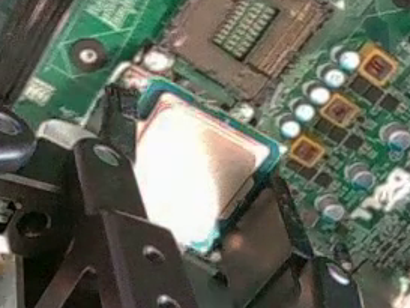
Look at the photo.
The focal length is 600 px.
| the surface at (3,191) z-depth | 10.2 centimetres |
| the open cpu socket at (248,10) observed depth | 19.7 centimetres |
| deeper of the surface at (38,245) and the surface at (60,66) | the surface at (60,66) |
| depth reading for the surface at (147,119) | 14.3 centimetres |
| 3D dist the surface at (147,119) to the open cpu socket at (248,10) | 7.1 centimetres |
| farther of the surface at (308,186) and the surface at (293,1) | the surface at (308,186) |
